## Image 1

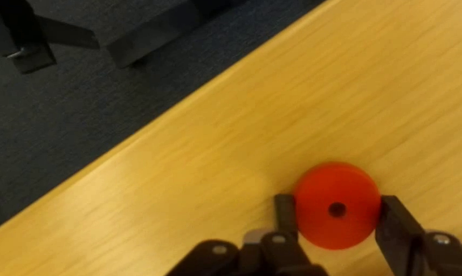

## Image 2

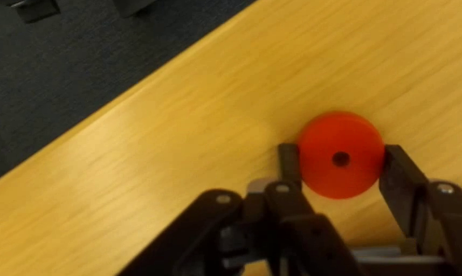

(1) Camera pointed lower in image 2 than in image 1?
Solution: yes
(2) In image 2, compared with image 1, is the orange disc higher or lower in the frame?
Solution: higher
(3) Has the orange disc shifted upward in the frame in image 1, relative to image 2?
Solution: no
